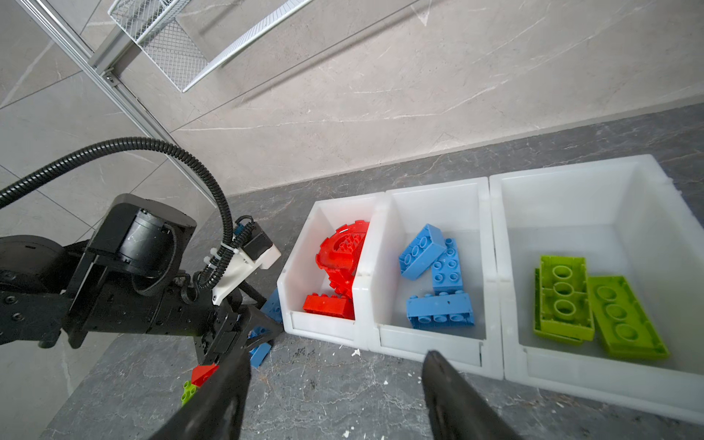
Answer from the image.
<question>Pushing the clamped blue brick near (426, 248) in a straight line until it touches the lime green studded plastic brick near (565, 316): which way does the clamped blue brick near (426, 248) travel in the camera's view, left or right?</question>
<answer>Right.</answer>
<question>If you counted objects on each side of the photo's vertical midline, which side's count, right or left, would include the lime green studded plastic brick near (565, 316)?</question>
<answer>Right.</answer>
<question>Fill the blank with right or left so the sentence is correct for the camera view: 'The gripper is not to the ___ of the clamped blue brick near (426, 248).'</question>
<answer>Right.</answer>
